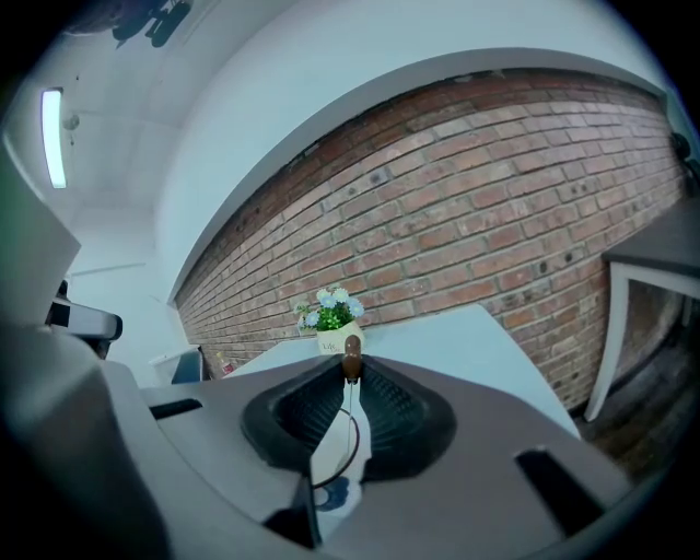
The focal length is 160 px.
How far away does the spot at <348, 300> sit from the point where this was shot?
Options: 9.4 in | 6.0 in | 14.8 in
14.8 in
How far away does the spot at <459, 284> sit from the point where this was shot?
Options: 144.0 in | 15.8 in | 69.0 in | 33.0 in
15.8 in
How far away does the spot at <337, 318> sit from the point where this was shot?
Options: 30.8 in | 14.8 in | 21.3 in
14.8 in
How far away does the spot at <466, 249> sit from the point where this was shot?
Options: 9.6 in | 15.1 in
15.1 in
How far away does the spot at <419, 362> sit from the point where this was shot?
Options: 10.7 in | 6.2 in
10.7 in
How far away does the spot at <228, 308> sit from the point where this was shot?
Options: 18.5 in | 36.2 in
36.2 in
